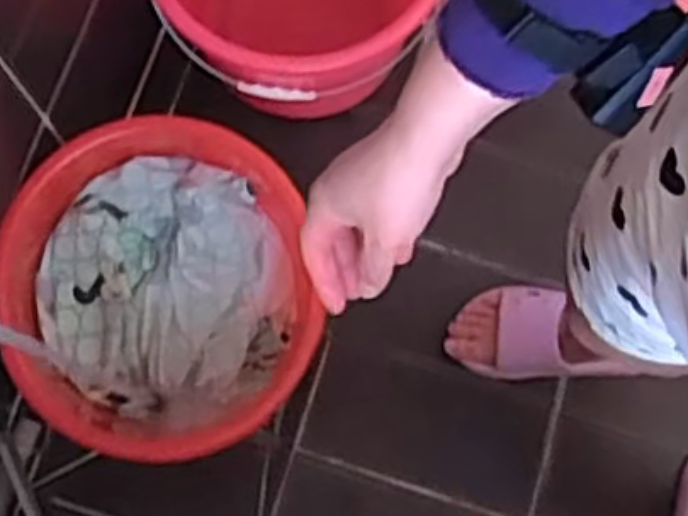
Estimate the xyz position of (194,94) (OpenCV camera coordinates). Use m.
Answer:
(-0.193, -0.212, 1.389)

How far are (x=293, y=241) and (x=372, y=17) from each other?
340 millimetres

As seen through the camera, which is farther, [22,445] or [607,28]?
[22,445]

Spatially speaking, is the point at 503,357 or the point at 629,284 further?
the point at 503,357

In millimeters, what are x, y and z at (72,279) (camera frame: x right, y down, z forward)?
(-300, 23, 1203)

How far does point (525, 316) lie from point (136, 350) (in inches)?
19.29

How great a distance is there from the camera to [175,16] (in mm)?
1215

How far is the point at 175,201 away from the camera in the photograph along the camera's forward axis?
1191mm

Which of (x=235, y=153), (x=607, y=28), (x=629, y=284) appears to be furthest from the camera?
(x=235, y=153)

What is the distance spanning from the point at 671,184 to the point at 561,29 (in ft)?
0.549

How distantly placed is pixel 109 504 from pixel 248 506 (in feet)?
0.570

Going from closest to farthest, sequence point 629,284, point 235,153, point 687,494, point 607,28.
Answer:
point 607,28 < point 629,284 < point 235,153 < point 687,494

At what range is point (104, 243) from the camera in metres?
1.199

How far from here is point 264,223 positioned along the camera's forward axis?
123.8 cm

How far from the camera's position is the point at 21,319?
1.192m

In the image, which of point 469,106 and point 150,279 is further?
point 150,279

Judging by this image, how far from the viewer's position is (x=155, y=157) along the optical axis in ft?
3.957

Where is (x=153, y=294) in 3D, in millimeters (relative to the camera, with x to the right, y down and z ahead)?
(-208, 39, 1195)

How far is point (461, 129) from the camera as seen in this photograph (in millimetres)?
549

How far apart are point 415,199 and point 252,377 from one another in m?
0.689

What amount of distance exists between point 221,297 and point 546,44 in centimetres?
76.0

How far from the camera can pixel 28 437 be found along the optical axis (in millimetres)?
1368

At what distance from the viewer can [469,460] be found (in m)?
1.396
